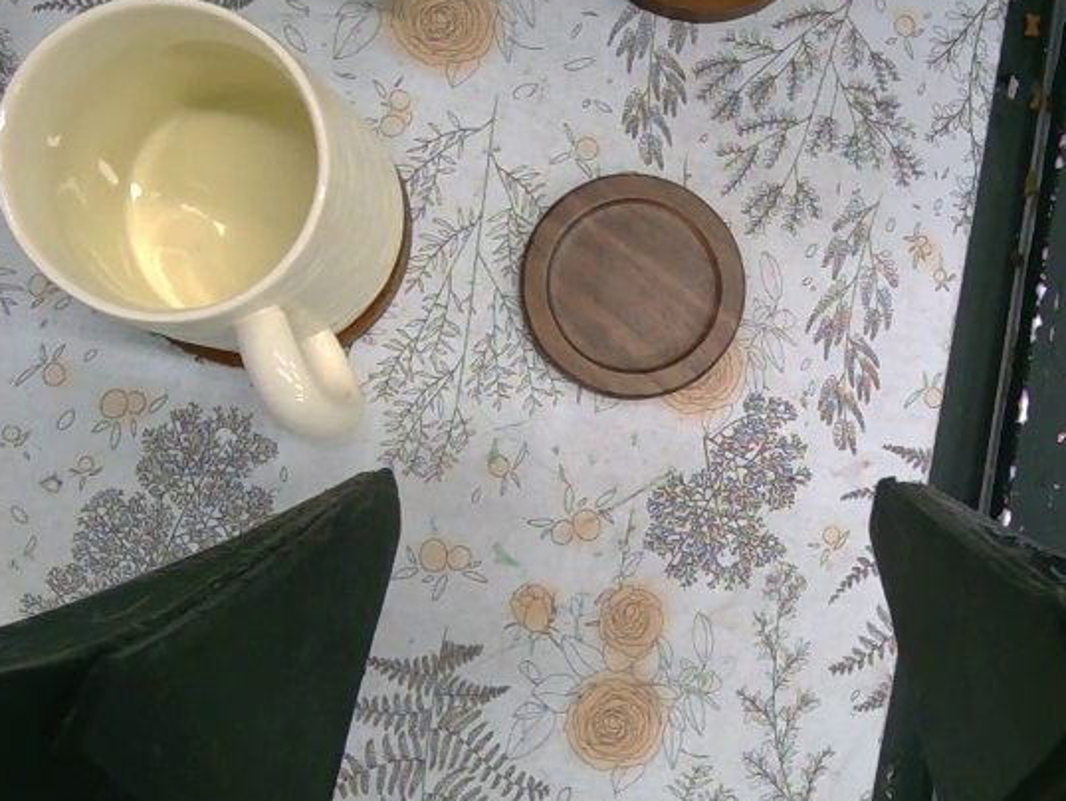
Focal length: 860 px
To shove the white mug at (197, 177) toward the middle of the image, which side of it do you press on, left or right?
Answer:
left
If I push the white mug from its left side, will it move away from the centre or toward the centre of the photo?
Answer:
toward the centre
